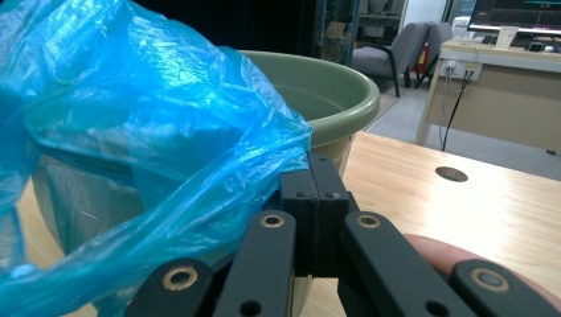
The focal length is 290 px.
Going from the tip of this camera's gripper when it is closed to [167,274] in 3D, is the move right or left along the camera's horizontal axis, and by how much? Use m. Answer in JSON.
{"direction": "left", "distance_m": 0.031}

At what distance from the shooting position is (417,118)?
8.782ft

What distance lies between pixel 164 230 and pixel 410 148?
1.848ft

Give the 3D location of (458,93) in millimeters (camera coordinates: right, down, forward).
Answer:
(918, -335, 1466)

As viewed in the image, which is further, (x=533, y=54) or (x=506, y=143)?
(x=506, y=143)

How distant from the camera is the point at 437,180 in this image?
0.464 meters

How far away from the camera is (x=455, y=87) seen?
1464mm

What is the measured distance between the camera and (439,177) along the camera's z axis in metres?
0.472

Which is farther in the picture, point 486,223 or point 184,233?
point 486,223

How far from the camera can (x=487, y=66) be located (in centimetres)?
136.1

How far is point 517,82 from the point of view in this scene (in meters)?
1.322

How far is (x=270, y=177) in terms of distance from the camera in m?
0.096

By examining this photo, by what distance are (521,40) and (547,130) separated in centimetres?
55.3

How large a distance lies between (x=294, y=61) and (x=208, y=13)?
130.5 cm

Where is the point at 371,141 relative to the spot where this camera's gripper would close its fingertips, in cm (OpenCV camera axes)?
(17.7, -4.0, 47.3)

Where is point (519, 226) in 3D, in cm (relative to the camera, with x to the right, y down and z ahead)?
(31.4, 9.0, 37.3)

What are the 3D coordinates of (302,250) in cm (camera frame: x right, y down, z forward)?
(0.6, 2.6, 8.1)

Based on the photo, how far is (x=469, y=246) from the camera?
33.8 cm

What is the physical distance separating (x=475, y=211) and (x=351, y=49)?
1799 mm

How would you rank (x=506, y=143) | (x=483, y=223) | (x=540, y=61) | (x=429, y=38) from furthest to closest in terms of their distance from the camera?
(x=429, y=38), (x=506, y=143), (x=540, y=61), (x=483, y=223)

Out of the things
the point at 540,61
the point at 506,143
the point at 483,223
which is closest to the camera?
the point at 483,223

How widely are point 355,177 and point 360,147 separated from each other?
115 mm

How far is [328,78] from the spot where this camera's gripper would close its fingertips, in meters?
0.187

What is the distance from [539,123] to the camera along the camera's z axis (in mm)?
1340

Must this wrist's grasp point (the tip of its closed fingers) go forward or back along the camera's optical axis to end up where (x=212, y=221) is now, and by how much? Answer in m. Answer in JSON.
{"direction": "back", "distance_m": 0.025}

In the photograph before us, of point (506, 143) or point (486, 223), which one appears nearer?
point (486, 223)

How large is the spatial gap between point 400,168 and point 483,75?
125.5 cm
